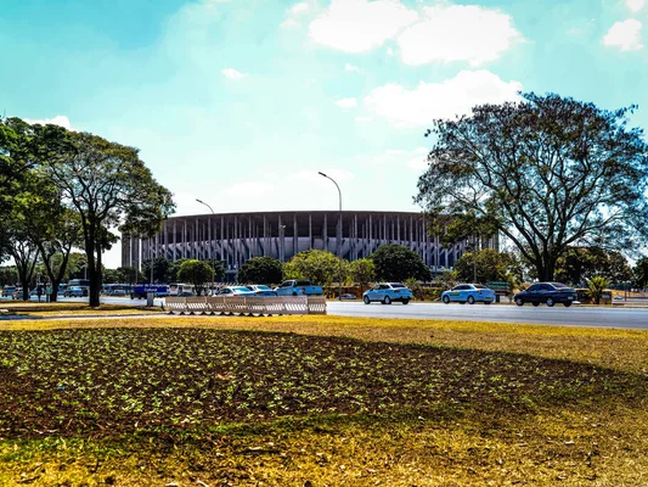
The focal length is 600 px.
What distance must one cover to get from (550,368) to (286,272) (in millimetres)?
61019

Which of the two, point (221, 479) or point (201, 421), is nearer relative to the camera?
point (221, 479)

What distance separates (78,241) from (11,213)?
69.2 ft

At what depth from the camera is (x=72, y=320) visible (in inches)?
908

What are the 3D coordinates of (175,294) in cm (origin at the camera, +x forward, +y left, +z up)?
(7110, 1769, -602)

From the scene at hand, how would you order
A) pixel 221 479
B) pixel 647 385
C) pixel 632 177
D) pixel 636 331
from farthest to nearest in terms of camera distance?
pixel 632 177 → pixel 636 331 → pixel 647 385 → pixel 221 479

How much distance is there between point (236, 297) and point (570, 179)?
2879 centimetres

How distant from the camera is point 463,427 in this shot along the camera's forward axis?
6.55 metres

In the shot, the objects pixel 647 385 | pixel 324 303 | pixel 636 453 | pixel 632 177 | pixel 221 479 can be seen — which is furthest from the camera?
pixel 632 177

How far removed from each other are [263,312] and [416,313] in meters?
7.23

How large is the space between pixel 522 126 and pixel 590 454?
4137 cm

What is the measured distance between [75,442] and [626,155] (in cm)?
4493

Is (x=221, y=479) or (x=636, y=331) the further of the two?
(x=636, y=331)

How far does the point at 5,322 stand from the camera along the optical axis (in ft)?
73.6

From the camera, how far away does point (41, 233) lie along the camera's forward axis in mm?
50730

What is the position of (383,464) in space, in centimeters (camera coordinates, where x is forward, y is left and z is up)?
(544, -54, -200)

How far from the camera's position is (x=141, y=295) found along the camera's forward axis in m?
70.1

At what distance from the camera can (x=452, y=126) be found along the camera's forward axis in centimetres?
4692

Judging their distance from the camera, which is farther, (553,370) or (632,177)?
(632,177)

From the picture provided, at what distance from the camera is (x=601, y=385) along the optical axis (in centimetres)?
890

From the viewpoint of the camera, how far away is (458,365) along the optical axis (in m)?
10.2

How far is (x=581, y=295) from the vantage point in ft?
167

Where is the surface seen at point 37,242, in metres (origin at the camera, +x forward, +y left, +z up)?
(55.10, 26.68, 0.05)
